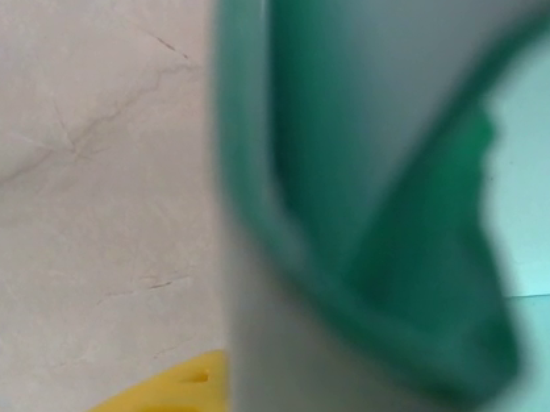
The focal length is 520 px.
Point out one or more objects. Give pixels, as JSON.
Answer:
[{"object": "paper box", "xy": [370, 133]}]

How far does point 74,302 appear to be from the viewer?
215mm

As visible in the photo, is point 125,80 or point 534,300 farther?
point 125,80

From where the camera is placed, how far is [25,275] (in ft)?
0.698

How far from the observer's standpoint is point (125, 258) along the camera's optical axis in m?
0.224

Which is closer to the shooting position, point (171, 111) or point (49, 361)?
point (49, 361)

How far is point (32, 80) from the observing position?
0.229m

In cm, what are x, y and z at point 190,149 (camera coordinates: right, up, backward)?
(-4.0, 2.7, -24.0)

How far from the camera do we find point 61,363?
0.210 m

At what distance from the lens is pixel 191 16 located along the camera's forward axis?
0.832 ft

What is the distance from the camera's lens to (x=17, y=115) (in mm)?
225

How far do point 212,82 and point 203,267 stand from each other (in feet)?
0.294

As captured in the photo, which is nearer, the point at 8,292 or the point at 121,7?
the point at 8,292

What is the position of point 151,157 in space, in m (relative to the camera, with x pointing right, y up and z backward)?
(-0.057, 0.022, -0.235)

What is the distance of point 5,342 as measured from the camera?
20.6cm

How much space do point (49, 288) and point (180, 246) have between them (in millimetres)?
58

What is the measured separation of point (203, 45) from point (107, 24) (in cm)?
4.7

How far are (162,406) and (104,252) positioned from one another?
0.533 feet
